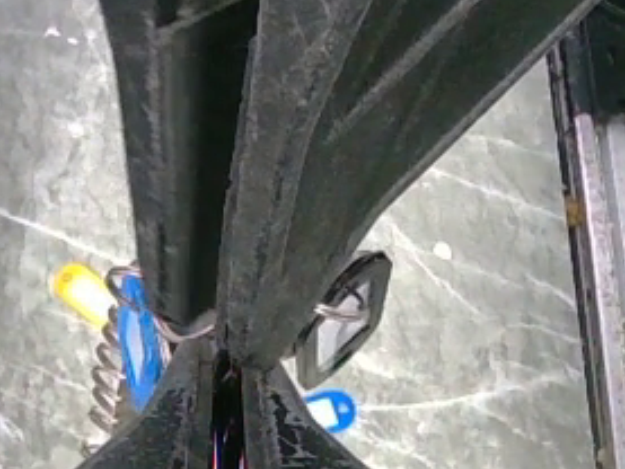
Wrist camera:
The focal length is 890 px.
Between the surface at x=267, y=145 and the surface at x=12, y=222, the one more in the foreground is the surface at x=267, y=145.
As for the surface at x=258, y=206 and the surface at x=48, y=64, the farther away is the surface at x=48, y=64.
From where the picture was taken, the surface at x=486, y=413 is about 0.475 metres away.
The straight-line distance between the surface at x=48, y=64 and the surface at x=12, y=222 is 0.114 metres.
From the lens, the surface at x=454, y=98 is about 0.121 metres away.
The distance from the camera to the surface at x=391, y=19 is 0.107 metres.
